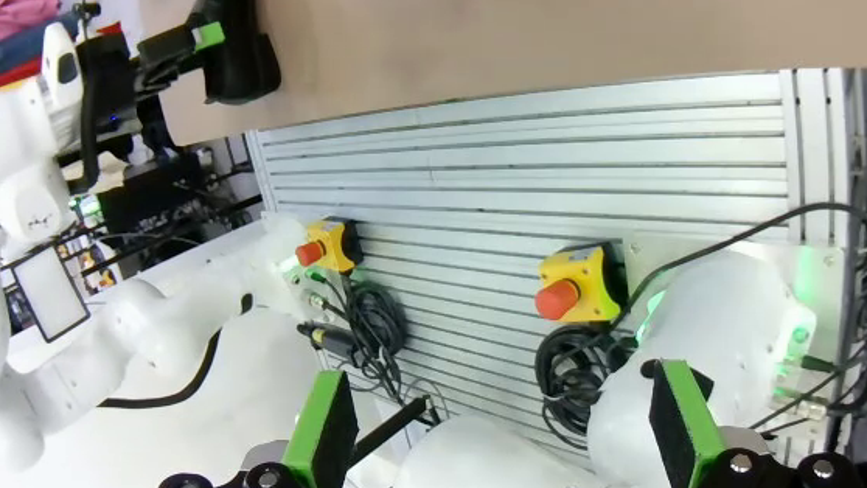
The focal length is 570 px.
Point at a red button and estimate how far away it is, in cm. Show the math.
Pixel: (553, 300)
Edge pixels: (541, 314), (572, 282)
Size in the image = sqrt((572 - 541)^2 + (314 - 282)^2) = 45 px
Actual size: about 4.9 cm
Depth = focal length * actual size / size in the image = 570 * 4.9 / 45 = 62.1 cm
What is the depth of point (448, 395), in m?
0.976
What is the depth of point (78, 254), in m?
2.494
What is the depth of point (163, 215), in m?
2.932
